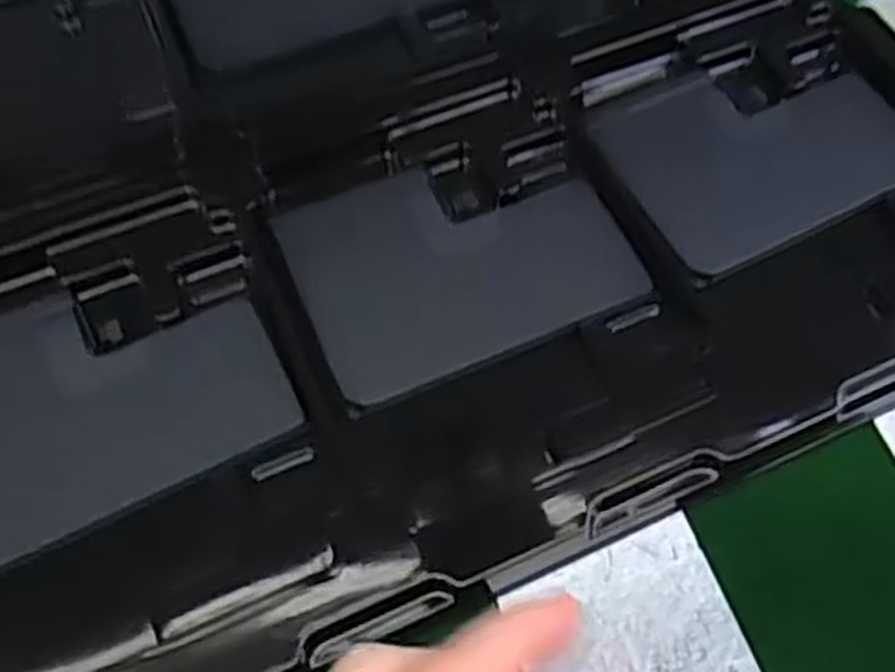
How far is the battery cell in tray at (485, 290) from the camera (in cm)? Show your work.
Edge pixels: (311, 324), (604, 207)
Real span ~ 8.9 cm
Span in the image = sqrt((604 - 311)**2 + (324 - 207)**2) = 315 px
Focal length ~ 980 px
Distance = focal length * real span / span in the image = 980 * 8.9 / 315 = 27.7 cm
